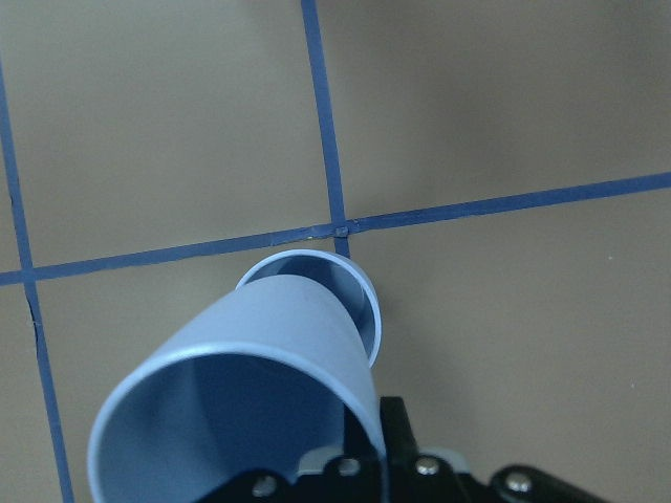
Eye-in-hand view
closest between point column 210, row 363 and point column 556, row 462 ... Point column 210, row 363
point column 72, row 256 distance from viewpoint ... 37cm
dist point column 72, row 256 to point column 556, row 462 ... 38cm
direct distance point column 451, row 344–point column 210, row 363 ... 19cm
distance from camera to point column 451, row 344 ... 34cm
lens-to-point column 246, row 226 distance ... 35cm
